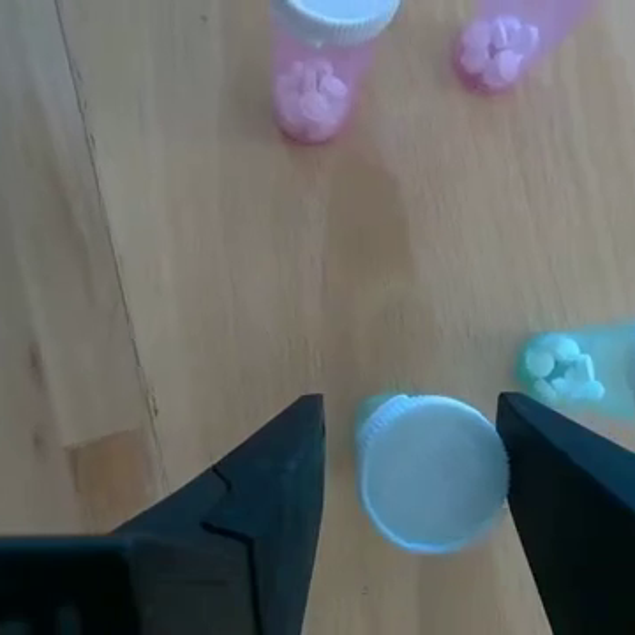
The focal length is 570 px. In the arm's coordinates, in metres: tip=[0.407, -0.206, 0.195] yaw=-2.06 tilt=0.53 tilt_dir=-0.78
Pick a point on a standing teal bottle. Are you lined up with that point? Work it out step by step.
Standing teal bottle: at (431, 475)
Where the gripper would land: (421, 415)
Error right in the image: about -0.002 m
Error up in the image: about -0.009 m
Image right, in the arm's axes = (cos(yaw), sin(yaw)) = (cos(-2.06), sin(-2.06)) = (-0.470, -0.883)
Image up, in the arm's axes = (-sin(yaw), cos(yaw)) = (0.883, -0.470)
Move = error right * image right + error up * image up = -0.002 * (-0.470, -0.883) + (-0.009) * (0.883, -0.470) = (-0.007, 0.006) m
Target = tip + move = (0.407, -0.206) + (-0.007, 0.006) = (0.400, -0.200) m
Distance to move = sqrt((-0.007)^2 + 0.006^2) = 0.009 m
Lined up (within 0.02 m)? 0.009 < 0.02, so yes
